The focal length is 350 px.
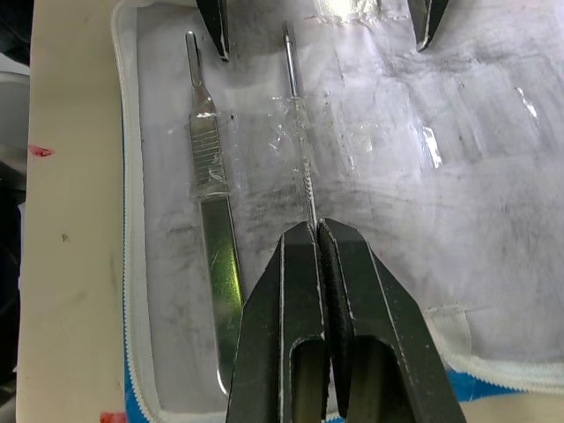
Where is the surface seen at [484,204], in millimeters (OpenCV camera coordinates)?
(65, -1, 108)

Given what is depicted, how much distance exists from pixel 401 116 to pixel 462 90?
0.024 metres

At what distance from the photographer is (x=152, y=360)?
10.1 cm

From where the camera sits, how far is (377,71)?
12.1 cm

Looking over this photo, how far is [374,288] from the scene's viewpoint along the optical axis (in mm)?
67

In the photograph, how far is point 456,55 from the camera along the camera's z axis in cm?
12.2

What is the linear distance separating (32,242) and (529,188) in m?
0.164

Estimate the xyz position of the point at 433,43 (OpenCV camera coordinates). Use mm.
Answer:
(55, -60, 124)

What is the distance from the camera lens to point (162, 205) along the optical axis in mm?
112

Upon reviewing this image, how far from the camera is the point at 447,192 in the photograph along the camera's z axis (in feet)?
0.359

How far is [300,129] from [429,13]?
63mm

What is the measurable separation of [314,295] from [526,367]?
7.8 cm

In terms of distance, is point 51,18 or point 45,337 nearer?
point 45,337

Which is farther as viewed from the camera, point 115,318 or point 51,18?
point 51,18

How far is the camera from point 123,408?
0.100 m

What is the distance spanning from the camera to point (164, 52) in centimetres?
12.4

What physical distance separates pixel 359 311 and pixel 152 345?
7.0cm

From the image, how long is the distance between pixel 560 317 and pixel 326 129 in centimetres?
9.1

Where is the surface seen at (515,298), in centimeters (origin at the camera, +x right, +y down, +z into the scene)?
(7.0, 2.7, 10.2)

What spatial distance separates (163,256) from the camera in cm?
10.8
